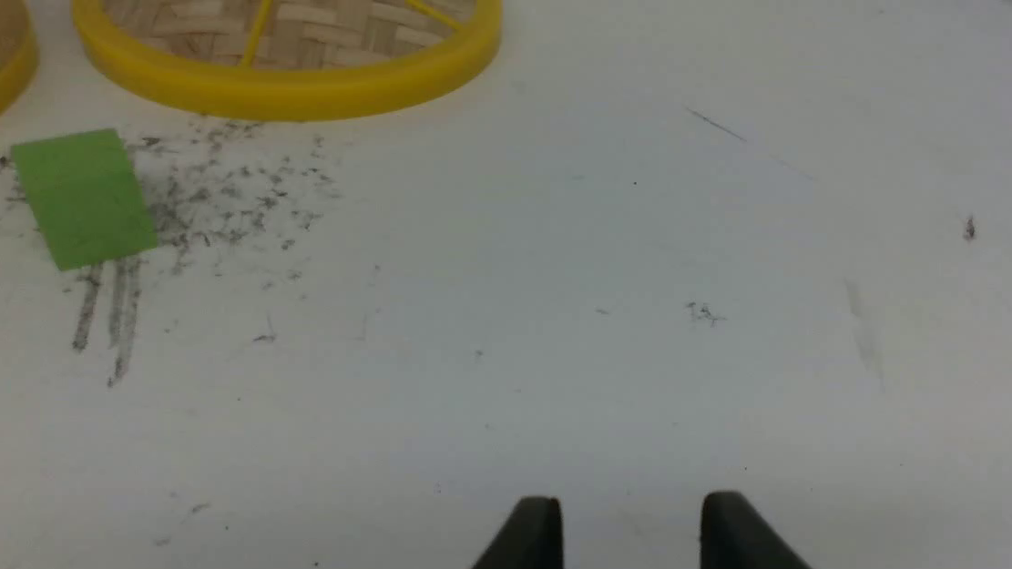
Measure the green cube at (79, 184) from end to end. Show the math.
Real size ≈ 4.1 cm
Edge pixels: (63, 135), (105, 261)
Apparent size = √((105 - 63)² + (261 - 135)²) = 133 px
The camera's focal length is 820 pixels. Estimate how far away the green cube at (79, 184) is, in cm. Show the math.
Depth = focal length · real size / apparent size = 820 · 4.1 / 133 = 25.3 cm
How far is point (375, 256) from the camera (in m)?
0.29
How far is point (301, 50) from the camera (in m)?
0.35
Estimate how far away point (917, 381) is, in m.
0.28
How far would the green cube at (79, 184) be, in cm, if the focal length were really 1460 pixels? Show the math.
Depth = focal length · real size / apparent size = 1460 · 4.1 / 133 = 45.0 cm
